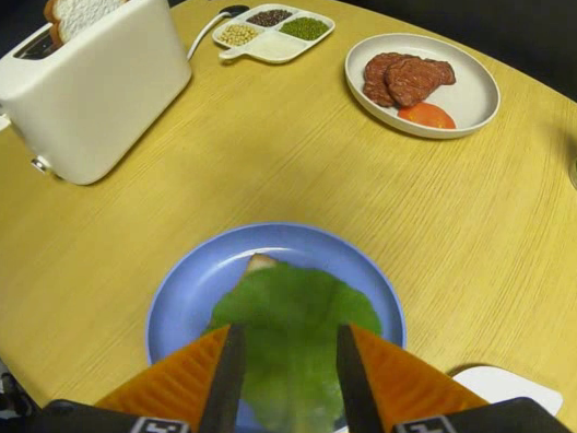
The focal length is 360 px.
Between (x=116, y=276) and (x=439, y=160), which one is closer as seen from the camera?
(x=116, y=276)

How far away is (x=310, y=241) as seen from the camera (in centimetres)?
29.1

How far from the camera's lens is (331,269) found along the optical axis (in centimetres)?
29.0

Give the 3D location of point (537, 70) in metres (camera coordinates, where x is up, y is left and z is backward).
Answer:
(0.273, -0.418, -0.447)

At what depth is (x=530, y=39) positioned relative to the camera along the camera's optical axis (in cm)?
40.9

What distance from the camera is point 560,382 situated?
226 millimetres

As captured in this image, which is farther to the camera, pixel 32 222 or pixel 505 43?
pixel 505 43

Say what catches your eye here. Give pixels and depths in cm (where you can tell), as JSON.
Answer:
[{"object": "leaf", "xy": [287, 335]}, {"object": "slice", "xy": [85, 4], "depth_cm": 26.3}, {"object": "toaster", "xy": [91, 89], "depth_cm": 28.2}, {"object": "blue plate", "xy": [187, 292], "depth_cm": 27.6}, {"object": "bread", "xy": [259, 262], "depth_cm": 27.9}]

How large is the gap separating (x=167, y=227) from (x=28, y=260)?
18.2 centimetres

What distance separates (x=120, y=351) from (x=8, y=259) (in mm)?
204

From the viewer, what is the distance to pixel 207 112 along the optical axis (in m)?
0.411

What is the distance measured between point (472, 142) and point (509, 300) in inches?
8.18

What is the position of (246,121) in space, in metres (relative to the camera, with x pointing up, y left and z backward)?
(0.125, 0.049, -0.399)

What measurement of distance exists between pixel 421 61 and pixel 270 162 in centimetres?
25.0

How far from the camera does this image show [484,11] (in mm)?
419

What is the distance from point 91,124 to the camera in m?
0.306

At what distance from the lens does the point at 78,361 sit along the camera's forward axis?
27.1 cm

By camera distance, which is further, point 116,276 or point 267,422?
point 116,276
